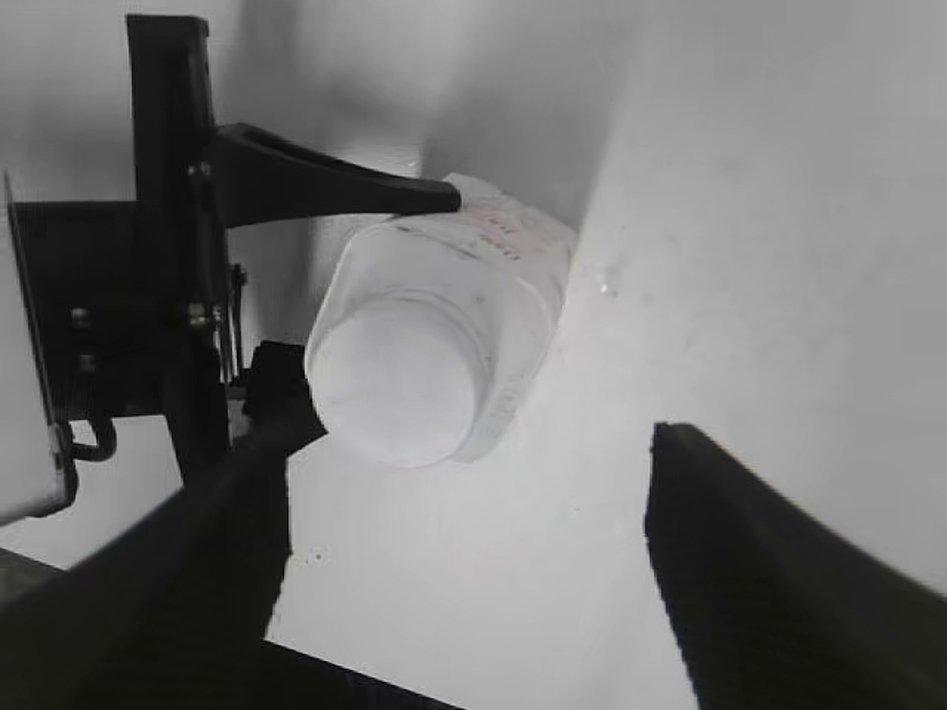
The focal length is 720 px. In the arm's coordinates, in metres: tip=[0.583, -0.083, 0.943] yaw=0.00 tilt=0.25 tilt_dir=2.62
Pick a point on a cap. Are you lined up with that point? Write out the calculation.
Cap: pixel (397, 377)
Going straight down, the gripper lands at: (520, 356)
Gap right in the picture: about -0.025 m
Gap up in the picture: about 0.002 m
Picture right, in the arm's axes = (cos(yaw), sin(yaw)) = (cos(0.00), sin(0.00)) = (1.000, 0.000)
Picture up, in the arm's axes = (-sin(yaw), cos(yaw)) = (0.000, 1.000)
Move = gap right * picture right + gap up * picture up = -0.025 * (1.000, 0.000) + 0.002 * (0.000, 1.000) = (-0.025, 0.002) m
New position = tip + move = (0.583, -0.083) + (-0.025, 0.002) = (0.558, -0.081) m
Distance to move = sqrt((-0.025)^2 + 0.002^2) = 0.025 m
Lined up (within 0.02 m)? 0.025 >= 0.02, so no
